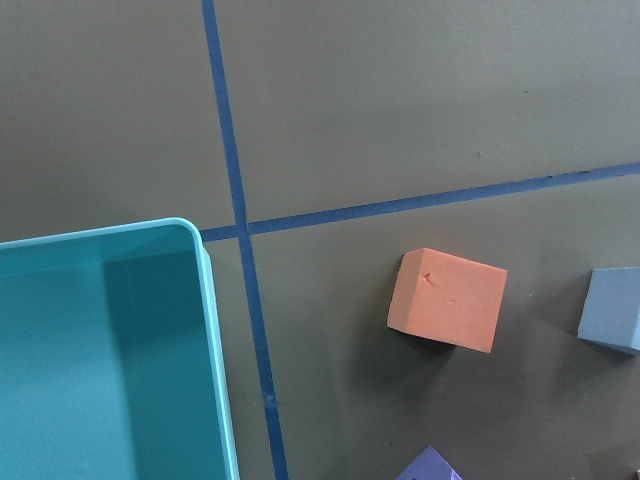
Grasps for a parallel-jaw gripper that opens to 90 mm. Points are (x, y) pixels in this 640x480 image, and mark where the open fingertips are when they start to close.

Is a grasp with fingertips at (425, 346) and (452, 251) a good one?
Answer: Yes

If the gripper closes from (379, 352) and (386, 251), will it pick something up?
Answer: No

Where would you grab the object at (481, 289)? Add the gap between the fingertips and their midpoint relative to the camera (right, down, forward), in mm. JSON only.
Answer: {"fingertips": [[433, 243], [446, 354]], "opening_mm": 84, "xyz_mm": [91, 42, 354]}

